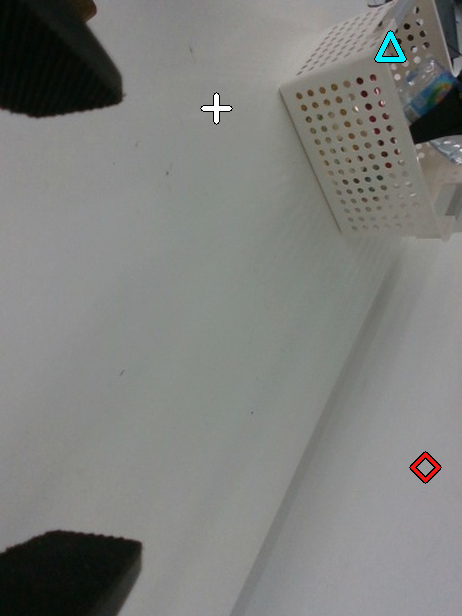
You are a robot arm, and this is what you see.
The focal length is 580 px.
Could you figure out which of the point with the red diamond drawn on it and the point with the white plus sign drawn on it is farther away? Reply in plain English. The point with the red diamond drawn on it is the more distant one.
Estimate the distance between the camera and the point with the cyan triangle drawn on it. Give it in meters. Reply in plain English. 0.769 m.
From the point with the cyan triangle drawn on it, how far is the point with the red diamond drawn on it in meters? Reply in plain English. approx 0.547 m
